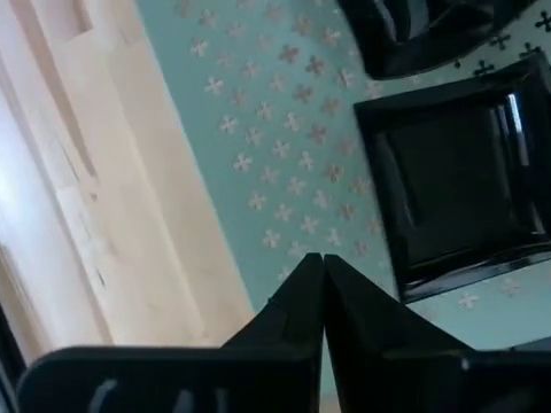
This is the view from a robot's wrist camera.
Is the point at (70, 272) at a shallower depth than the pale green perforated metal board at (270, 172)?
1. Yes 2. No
2. No
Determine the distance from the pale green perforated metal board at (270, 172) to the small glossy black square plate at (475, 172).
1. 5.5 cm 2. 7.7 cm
2. 7.7 cm
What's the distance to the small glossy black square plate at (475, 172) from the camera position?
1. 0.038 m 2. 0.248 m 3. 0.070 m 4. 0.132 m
4. 0.132 m
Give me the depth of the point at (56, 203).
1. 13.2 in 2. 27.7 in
1. 13.2 in
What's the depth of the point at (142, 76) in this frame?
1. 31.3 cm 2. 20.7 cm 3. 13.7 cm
1. 31.3 cm
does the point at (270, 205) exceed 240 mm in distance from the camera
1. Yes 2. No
2. No
